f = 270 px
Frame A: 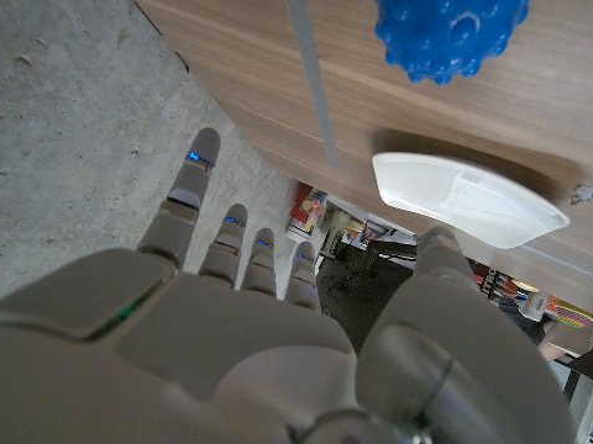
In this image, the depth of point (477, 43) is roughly 0.11 metres.
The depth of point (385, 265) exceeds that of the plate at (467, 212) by 0.70 metres.
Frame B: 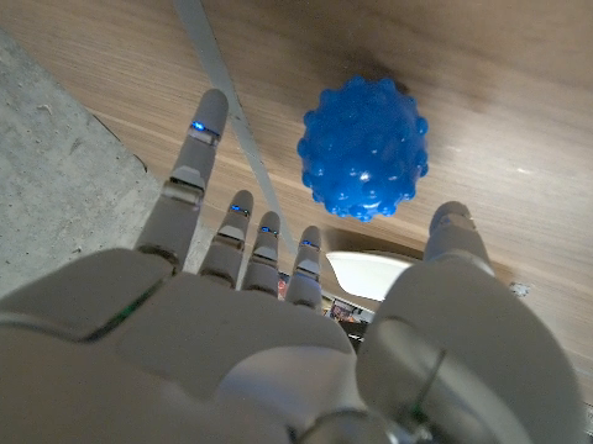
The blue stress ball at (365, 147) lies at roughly 0.11 metres from the camera.
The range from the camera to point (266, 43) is 0.14 metres.
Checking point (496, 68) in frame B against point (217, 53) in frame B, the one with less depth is point (496, 68) in frame B.
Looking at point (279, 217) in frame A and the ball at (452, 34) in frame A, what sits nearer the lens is the ball at (452, 34) in frame A.
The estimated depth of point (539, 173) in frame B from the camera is 0.14 metres.
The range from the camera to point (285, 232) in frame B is 0.42 metres.
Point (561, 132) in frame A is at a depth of 0.19 metres.
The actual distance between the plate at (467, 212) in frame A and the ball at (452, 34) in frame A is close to 0.30 metres.
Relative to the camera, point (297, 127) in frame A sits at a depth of 0.42 metres.
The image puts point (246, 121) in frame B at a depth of 0.21 metres.
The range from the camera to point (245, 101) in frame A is 0.43 metres.
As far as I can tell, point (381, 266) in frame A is 1.07 metres from the camera.
